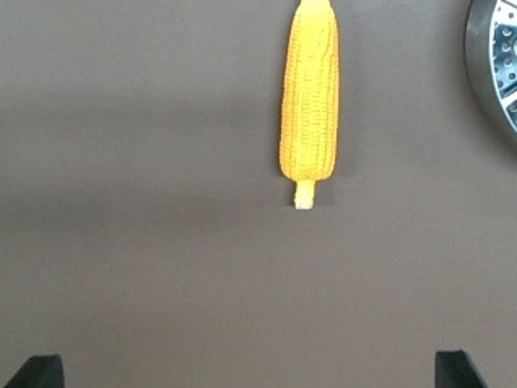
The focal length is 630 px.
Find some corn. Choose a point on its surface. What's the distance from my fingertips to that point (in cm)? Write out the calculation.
Where the fingertips would meet: pixel (251, 362), depth ≈ 16.4 cm
Corn: pixel (314, 96), depth ≈ 54.7 cm
Forward = object depth - fingertip depth = 54.7 - 16.4 = 38.3 cm
Right of the fingertips ≈ 2.9 cm
Down from the fingertips ≈ -9.2 cm
Straight-line distance = sqrt(forward^2 + right^2 + down^2) = sqrt(38.3^2 + 2.9^2 + (-9.2)^2) = 39.5 cm
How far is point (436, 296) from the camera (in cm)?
62.3
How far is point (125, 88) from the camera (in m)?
0.59
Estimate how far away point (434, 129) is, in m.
0.59
